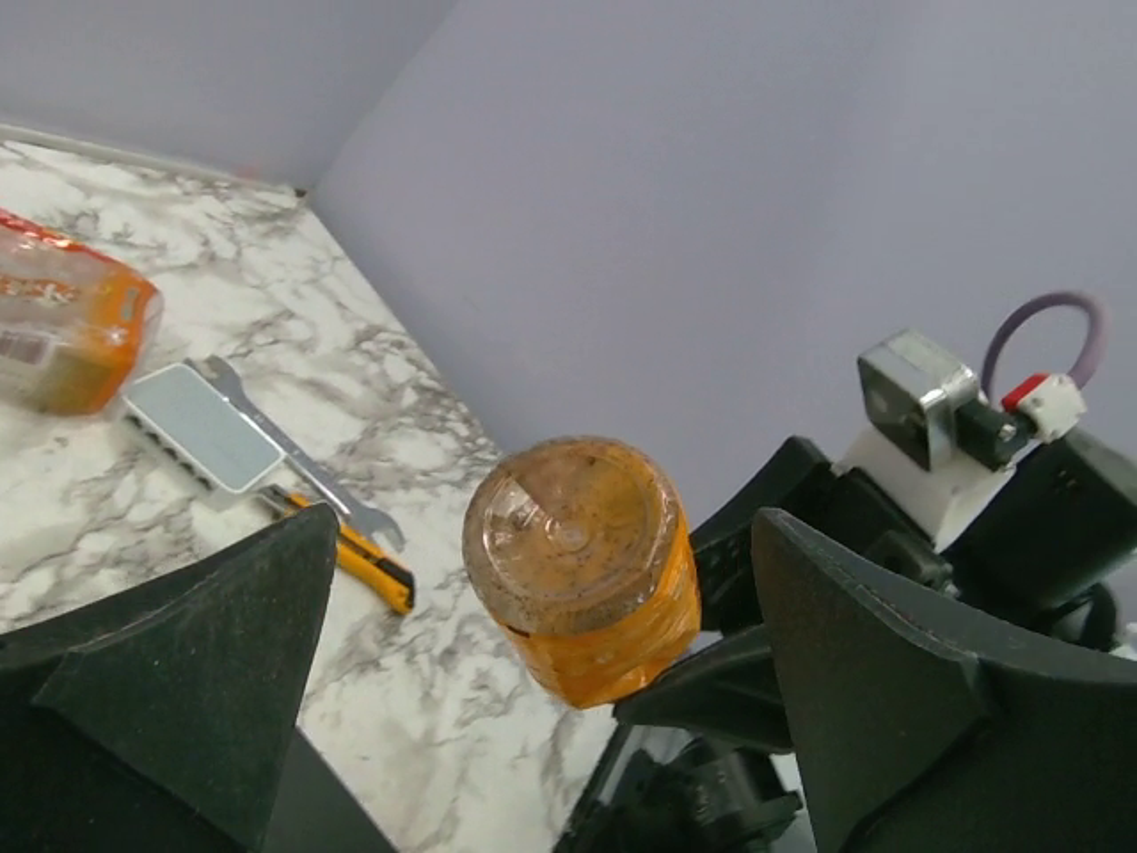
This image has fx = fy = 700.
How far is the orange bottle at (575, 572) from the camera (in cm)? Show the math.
Physical size: about 5.8 cm
Opposite edges: (490, 610), (686, 524)
Size in pixels = sqrt((686 - 490)^2 + (610 - 524)^2) = 214 px
Distance from the camera = focal length * physical size / size in pixels = 700 * 5.8 / 214 = 19.0 cm
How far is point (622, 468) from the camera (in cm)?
19.7
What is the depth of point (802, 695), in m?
0.12
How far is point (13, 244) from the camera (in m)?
0.43
